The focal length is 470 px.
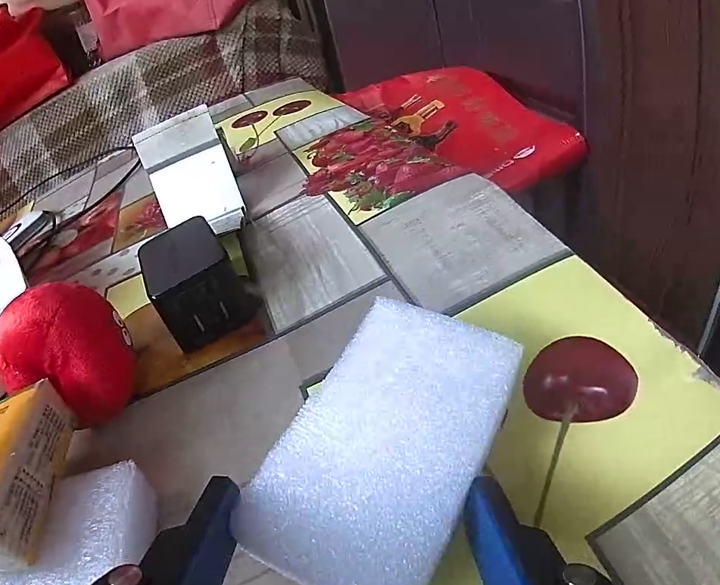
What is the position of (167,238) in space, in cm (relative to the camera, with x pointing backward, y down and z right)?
(-23.1, -3.1, -10.1)

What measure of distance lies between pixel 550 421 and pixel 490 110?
0.530m

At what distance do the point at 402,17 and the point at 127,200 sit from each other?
0.519 metres

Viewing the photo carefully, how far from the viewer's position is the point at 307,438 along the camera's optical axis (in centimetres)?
11.7

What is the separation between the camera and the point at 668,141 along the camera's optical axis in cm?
23.2

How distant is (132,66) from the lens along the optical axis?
1.892 feet

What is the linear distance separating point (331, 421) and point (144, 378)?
127mm

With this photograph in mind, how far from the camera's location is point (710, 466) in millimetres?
102

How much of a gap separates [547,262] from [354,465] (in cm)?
12.6

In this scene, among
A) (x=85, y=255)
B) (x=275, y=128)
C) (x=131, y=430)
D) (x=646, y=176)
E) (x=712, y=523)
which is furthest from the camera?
(x=275, y=128)

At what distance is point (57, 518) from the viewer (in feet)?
0.404

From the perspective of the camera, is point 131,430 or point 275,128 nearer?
point 131,430

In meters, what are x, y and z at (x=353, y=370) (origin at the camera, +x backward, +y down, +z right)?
(-0.132, 0.022, -0.002)

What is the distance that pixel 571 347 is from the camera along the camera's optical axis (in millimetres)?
154

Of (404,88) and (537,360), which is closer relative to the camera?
(537,360)

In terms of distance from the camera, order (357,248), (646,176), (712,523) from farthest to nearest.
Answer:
(646,176)
(357,248)
(712,523)

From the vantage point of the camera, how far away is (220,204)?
305 millimetres

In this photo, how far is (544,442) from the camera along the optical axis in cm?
12.9

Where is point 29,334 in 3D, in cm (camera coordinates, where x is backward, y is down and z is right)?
(-14.9, 1.1, -12.9)

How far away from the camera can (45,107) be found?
22.33 inches

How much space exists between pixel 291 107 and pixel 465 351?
1.325ft

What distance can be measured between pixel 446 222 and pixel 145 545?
0.189 m

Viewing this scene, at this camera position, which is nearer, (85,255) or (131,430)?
(131,430)
